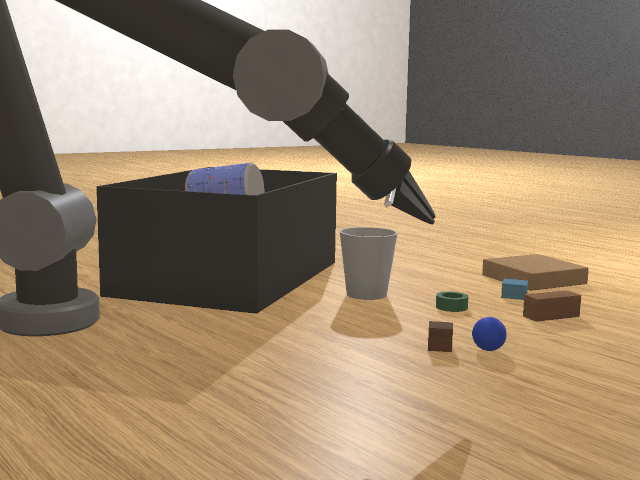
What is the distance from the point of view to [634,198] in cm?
254.6

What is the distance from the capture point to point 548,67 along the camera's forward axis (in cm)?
465.8

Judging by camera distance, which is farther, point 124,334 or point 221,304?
point 221,304

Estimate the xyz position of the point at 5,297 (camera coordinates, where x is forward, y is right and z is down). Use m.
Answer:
(1.038, -0.422, 0.077)

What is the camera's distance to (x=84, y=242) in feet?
3.474

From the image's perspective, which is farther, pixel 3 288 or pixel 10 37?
pixel 3 288

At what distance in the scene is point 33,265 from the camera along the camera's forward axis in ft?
3.207

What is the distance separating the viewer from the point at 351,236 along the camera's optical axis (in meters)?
1.174

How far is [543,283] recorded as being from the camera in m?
1.280

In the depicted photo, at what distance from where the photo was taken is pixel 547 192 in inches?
105.25

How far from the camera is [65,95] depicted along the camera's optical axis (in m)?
4.021

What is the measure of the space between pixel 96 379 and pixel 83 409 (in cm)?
8.3

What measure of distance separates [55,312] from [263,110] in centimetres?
38.1

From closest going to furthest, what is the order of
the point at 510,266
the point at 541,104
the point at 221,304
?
the point at 221,304 → the point at 510,266 → the point at 541,104

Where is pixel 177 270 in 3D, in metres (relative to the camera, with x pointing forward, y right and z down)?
(1.137, -0.209, 0.045)

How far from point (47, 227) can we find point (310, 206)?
1.535 feet

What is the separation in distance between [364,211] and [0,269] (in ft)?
3.439
